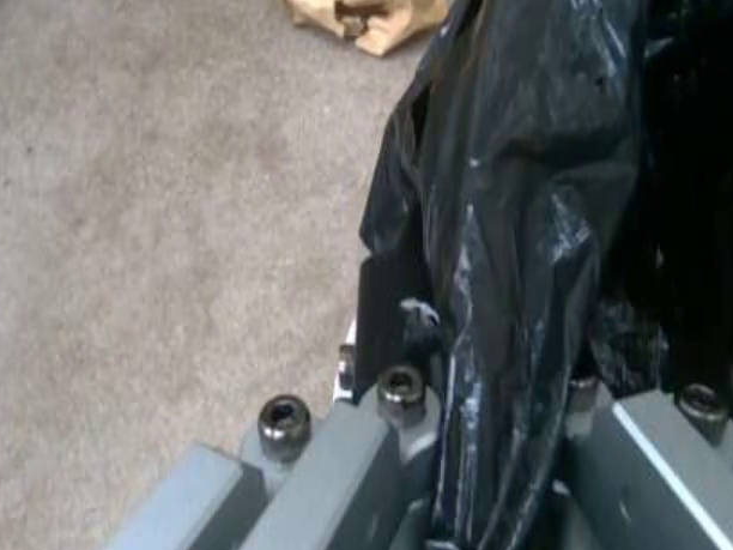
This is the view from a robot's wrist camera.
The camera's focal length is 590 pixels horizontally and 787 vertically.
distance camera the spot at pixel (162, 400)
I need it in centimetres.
47.4 cm

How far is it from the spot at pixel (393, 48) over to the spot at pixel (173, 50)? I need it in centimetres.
25.5 cm

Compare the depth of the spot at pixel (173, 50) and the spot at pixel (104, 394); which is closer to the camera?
The spot at pixel (104, 394)

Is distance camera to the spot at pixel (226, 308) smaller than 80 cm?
Yes

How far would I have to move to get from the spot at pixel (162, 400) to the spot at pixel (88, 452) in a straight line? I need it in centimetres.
6.2 cm

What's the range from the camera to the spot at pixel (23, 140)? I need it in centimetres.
61.9 cm

